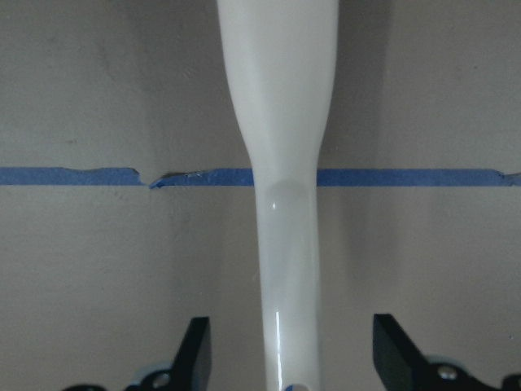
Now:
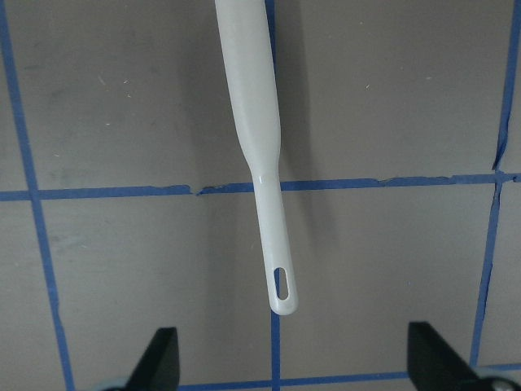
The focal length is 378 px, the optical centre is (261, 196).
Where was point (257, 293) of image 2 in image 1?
[259, 344]
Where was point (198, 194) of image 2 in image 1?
[153, 186]
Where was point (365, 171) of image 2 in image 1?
[483, 156]
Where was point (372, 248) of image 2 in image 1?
[464, 286]
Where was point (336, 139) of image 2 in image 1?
[438, 89]
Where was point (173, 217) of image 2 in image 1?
[110, 225]
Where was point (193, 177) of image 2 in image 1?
[142, 153]
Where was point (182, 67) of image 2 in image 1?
out of view
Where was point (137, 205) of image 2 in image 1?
[40, 201]
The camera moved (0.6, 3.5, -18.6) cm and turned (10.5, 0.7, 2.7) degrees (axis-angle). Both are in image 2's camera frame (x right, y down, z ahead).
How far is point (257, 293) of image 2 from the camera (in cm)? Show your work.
Same point in image 1: (259, 344)
Lens distortion: small
Without the rotation = (259, 344) rotated by (-10.5, -0.7, -2.7) degrees = (263, 431)
Disparity in y = 431 − 293 = 138 px
Pixels from centre = 431 − 196 = 235 px
Depth = (focal length × move down − pixels from centre × move ahead) / disparity = (378 × 3.5 − 235 × (-18.6)) / 138 = (1323 − (-4371)) / 138 = 5694 / 138 = 41.3 cm
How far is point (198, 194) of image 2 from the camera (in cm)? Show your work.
Same point in image 1: (153, 186)
Lens distortion: small
Without the rotation = (153, 186) rotated by (-10.5, -0.7, -2.7) degrees = (148, 261)
Disparity in y = 261 − 194 = 67 px
Pixels from centre = 261 − 196 = 65 px
Depth = (focal length × move down − pixels from centre × move ahead) / disparity = (378 × 3.5 − 65 × (-18.6)) / 67 = (1323 − (-1209)) / 67 = 2532 / 67 = 37.8 cm
